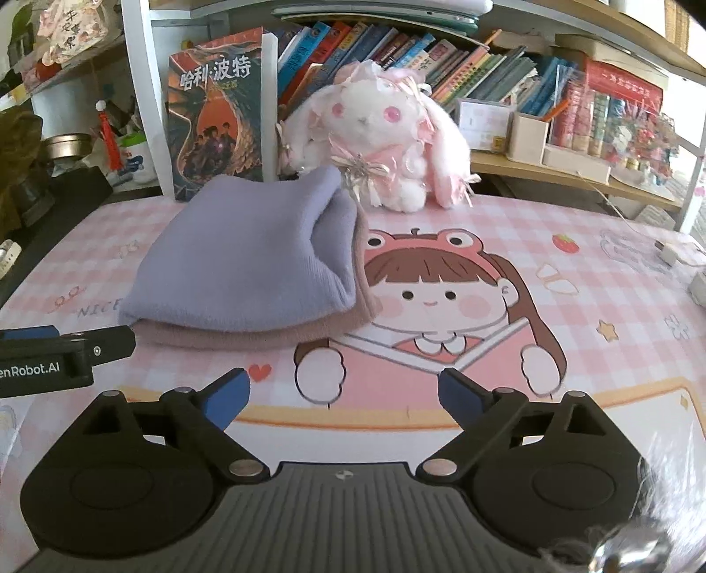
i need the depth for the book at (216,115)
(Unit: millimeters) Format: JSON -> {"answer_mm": 360}
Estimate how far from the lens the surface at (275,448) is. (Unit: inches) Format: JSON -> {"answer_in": 7.0}
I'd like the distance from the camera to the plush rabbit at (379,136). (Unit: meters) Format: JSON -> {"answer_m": 0.321}
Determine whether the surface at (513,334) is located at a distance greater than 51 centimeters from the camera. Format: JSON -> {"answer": false}
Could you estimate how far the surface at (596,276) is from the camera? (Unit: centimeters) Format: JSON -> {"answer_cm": 27.9}
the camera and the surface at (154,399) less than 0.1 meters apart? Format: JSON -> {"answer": false}
